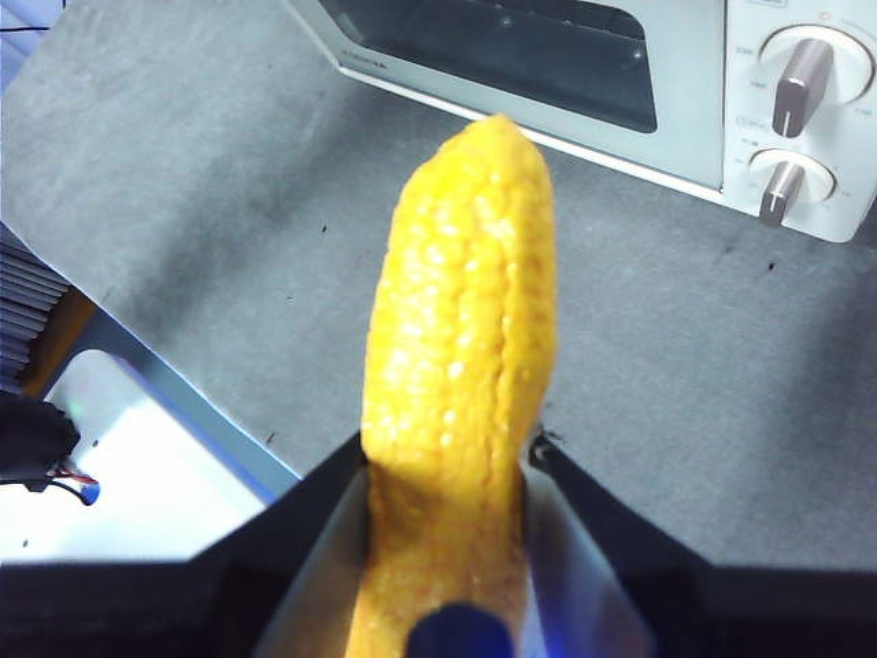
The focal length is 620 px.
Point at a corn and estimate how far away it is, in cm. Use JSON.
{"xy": [459, 315], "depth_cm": 10.6}
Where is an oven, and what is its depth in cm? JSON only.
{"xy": [550, 67], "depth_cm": 31.6}
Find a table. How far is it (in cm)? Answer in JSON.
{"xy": [206, 178], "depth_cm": 53.9}
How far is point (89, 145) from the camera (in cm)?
61.4
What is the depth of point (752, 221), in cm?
36.0
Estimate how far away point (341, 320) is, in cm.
44.3
